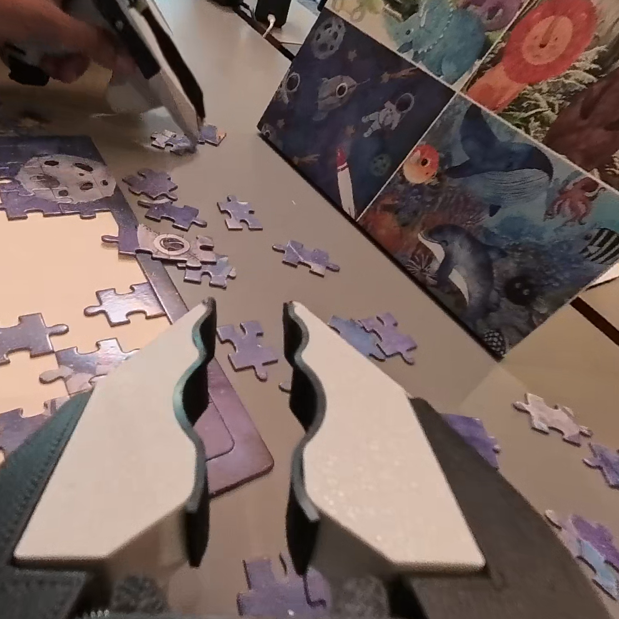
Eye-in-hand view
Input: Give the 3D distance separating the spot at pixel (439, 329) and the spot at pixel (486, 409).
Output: A string stretched from the spot at pixel (439, 329) to the spot at pixel (486, 409) would measure 64 millimetres.
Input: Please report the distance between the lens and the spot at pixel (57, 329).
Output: From where the picture was taken, the spot at pixel (57, 329) is about 215 millimetres away.
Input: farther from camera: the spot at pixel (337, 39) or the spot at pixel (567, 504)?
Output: Of the spot at pixel (337, 39) and the spot at pixel (567, 504), the one sitting further away is the spot at pixel (337, 39).
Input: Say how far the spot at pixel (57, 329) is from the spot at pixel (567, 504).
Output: The 3D distance between the spot at pixel (57, 329) and the spot at pixel (567, 504) comes to 285 millimetres.
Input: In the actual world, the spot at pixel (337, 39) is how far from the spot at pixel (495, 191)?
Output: The Euclidean distance from the spot at pixel (337, 39) to the spot at pixel (495, 191) measures 190 millimetres.
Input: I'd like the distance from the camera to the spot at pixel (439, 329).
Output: The distance between the lens and the spot at pixel (439, 329) is 324 millimetres.
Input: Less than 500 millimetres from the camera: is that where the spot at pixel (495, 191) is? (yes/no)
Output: Yes.
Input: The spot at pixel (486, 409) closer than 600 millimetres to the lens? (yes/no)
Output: Yes.
